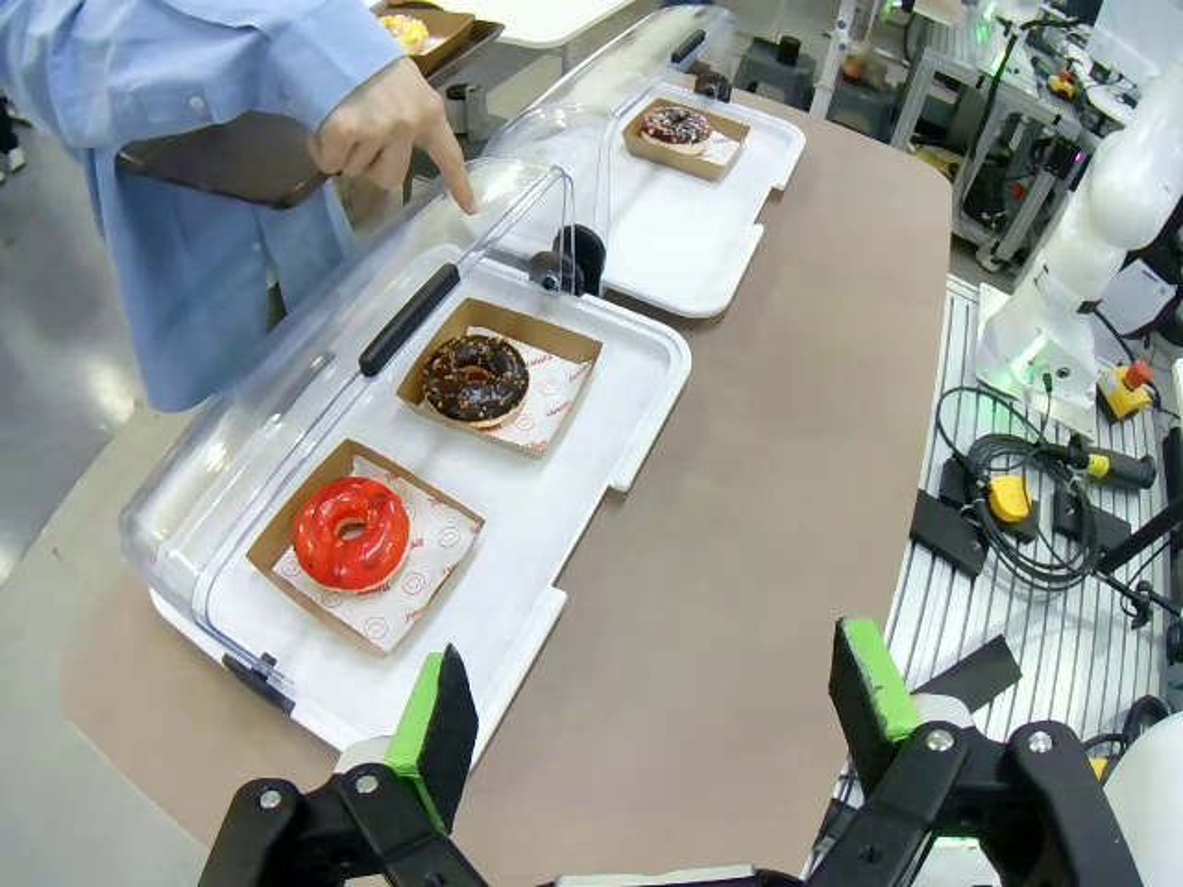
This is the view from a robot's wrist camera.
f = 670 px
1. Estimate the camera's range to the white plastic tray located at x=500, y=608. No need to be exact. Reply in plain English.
Somewhere near 49 cm.
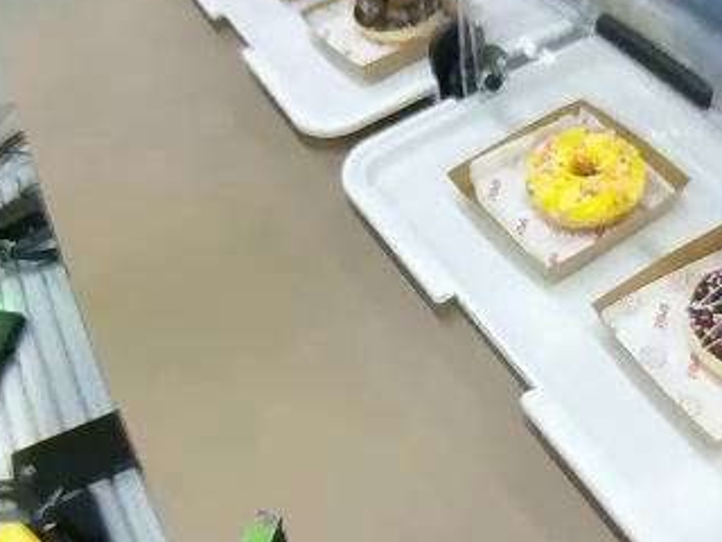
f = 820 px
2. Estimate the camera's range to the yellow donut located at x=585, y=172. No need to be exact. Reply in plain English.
Somewhere near 64 cm.
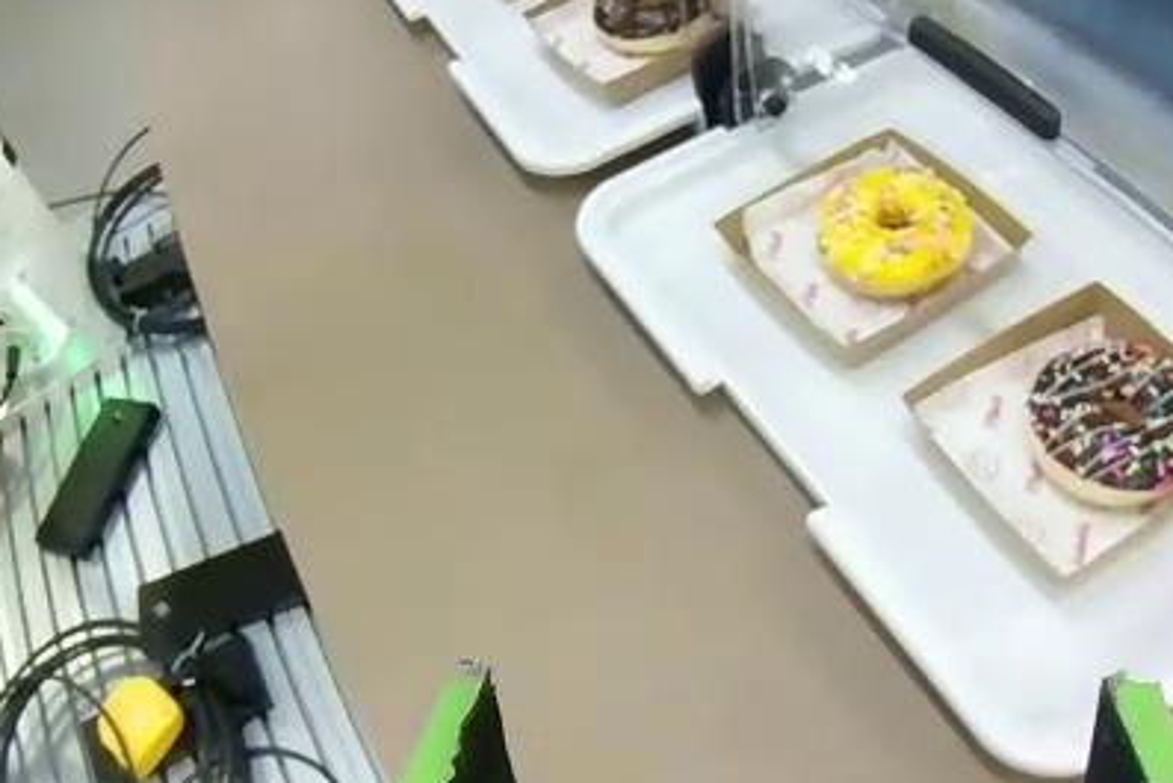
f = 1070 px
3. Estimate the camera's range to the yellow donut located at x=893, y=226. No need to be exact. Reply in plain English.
Somewhere near 65 cm.
